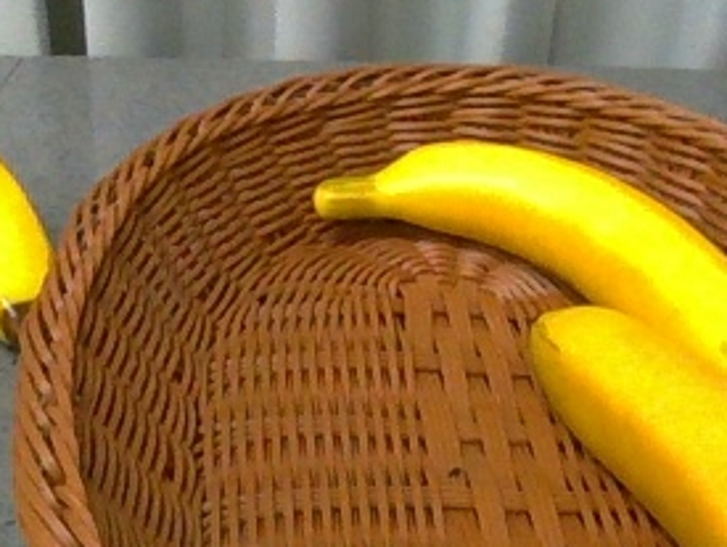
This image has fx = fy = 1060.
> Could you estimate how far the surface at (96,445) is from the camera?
10.4 in.
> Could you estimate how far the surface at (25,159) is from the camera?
19.5 in.
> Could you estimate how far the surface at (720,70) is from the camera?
26.2 in.
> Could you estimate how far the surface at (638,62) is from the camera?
26.7 in.
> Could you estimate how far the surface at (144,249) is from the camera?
13.5 in.
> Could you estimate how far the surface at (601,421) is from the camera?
12.4 in.
